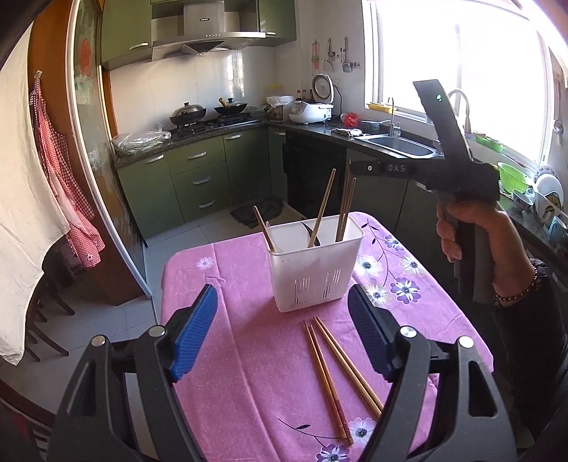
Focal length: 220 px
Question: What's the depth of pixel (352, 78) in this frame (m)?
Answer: That's 1.377 metres.

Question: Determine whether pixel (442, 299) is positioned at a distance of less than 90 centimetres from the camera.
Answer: Yes.

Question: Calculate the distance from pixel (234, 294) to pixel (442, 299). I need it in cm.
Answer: It comes to 45.6 centimetres.

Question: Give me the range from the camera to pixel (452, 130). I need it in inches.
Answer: It's roughly 5.0 inches from the lens.

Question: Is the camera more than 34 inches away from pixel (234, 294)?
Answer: No.

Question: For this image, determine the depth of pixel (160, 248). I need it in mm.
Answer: It's about 1660 millimetres away.

